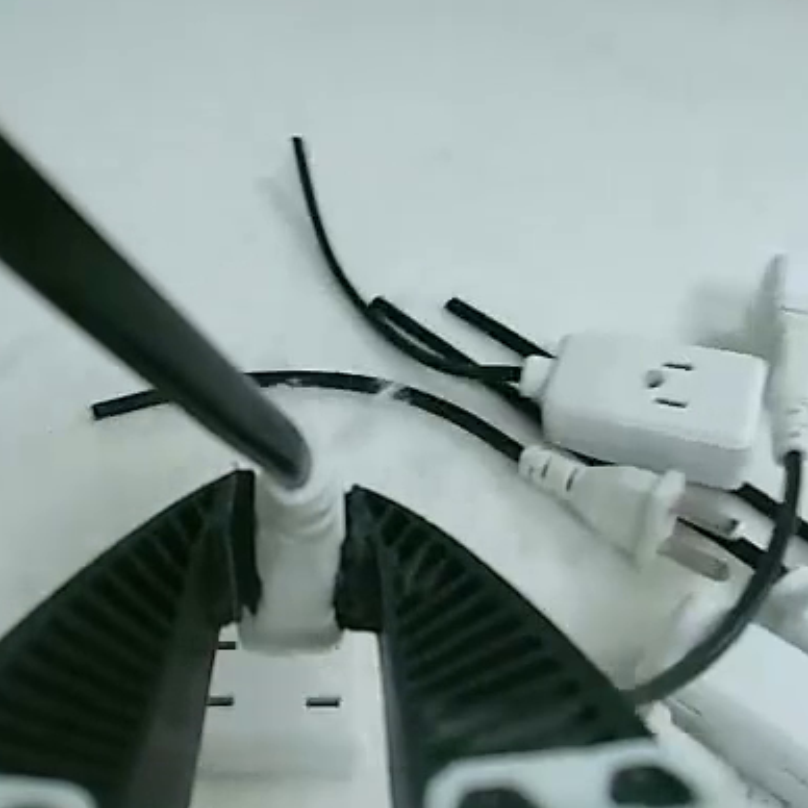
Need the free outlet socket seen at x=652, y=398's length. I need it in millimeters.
around 56 millimeters
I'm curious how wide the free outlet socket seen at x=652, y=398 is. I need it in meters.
around 0.033 meters
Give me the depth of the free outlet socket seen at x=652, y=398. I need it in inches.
around 9.1 inches
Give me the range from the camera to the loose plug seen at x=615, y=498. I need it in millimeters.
around 225 millimeters
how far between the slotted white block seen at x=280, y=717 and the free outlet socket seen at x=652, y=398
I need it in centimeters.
around 11.6 centimeters
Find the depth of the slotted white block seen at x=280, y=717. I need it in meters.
around 0.214 meters
